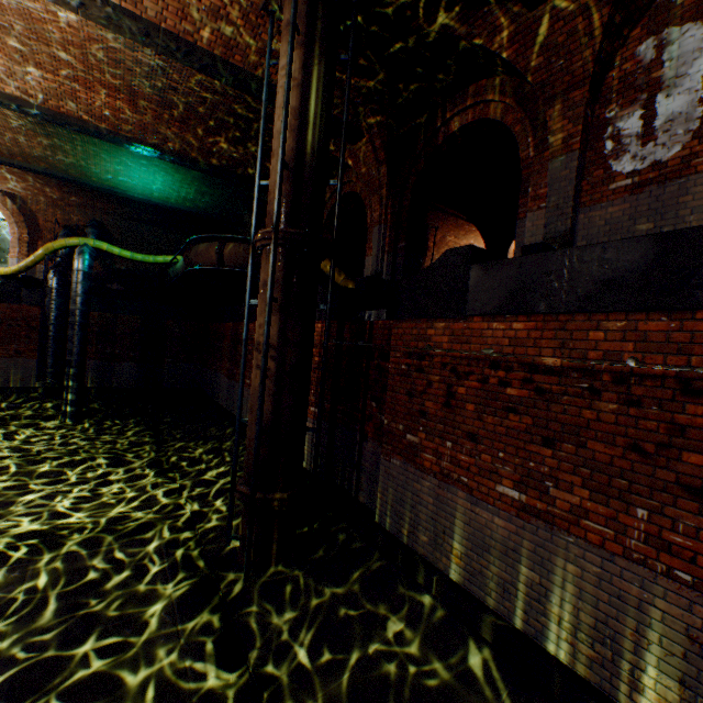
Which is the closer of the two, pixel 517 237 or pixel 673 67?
pixel 673 67

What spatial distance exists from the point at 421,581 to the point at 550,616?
1735mm

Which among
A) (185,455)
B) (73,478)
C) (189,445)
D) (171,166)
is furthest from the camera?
(171,166)

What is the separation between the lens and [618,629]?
3213mm

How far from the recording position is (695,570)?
9.27 ft

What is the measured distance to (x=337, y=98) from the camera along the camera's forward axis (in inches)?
325

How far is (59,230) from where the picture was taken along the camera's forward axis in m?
17.4

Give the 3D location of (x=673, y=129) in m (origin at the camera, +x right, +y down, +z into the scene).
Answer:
(4.47, -3.09, 4.88)

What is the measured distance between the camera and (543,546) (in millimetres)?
3809

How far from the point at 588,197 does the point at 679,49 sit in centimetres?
200

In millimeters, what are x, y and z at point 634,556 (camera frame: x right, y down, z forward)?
(2538, 1838, 3154)

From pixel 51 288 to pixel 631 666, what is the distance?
789 inches

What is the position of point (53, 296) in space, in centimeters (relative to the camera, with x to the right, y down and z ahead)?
(-1265, -235, 1491)

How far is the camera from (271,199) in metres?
5.87

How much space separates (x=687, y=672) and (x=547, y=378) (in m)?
2.58

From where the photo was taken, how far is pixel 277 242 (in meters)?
5.46

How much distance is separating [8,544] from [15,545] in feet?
0.48

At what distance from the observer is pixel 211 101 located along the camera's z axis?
9.10m

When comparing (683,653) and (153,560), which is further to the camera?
(153,560)

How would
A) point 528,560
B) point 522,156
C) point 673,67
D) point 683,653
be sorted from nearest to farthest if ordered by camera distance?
point 683,653
point 528,560
point 673,67
point 522,156

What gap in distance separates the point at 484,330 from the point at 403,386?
5.64ft

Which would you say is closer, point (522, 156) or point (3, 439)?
point (522, 156)

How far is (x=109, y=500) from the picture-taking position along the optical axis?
327 inches
